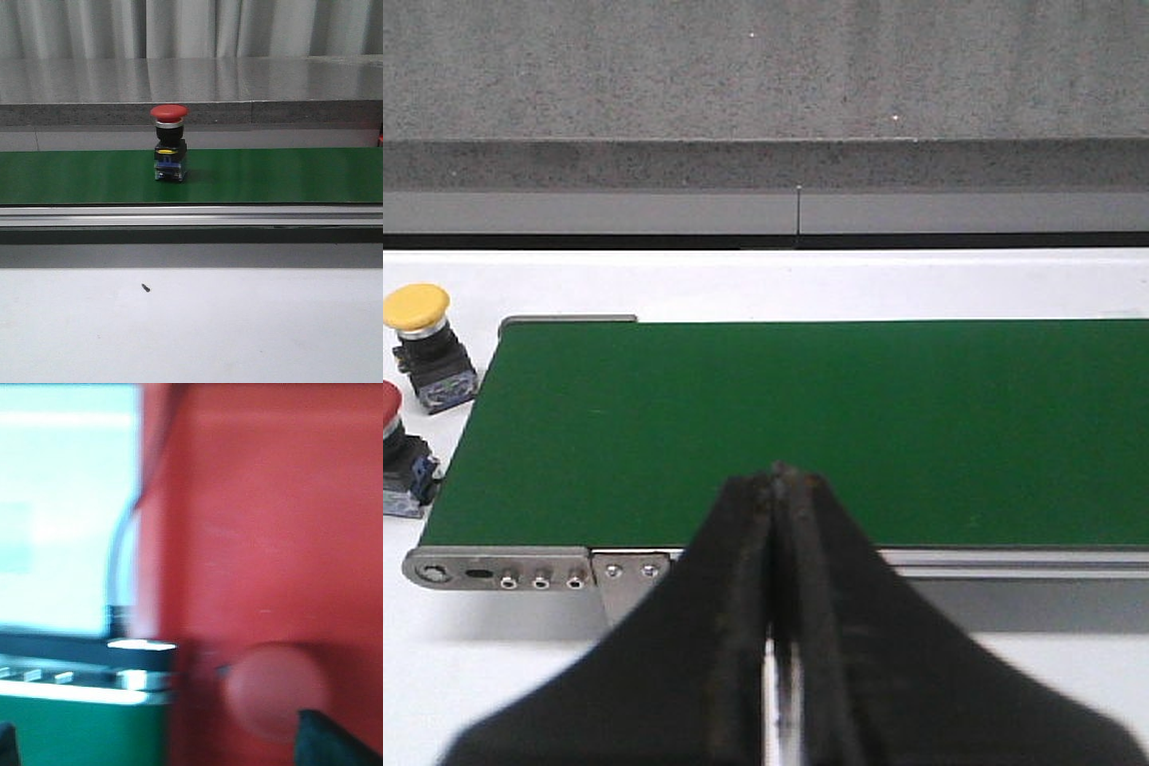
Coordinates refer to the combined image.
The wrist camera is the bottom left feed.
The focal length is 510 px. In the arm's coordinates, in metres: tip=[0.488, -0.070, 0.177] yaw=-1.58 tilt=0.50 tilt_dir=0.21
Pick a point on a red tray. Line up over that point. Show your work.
Red tray: pixel (320, 517)
Going straight down, the gripper lands at: (197, 715)
Offset right in the picture ≈ 0.065 m
Offset up in the picture ≈ 0.099 m
Picture right, in the arm's axes = (cos(yaw), sin(yaw)) = (cos(-1.58), sin(-1.58)) = (-0.009, -1.000)
Picture up, in the arm's axes = (-sin(yaw), cos(yaw)) = (1.000, -0.009)
Move = offset right × picture right + offset up × picture up = 0.065 × (-0.009, -1.000) + 0.099 × (1.000, -0.009) = (0.098, -0.066) m
Target = tip + move = (0.488, -0.070) + (0.098, -0.066) = (0.586, -0.136) m
Length of the move = √(0.098² + (-0.066)²) = 0.118 m
Lined up before moving (within 0.02 m)? 0.118 ≥ 0.02, so no
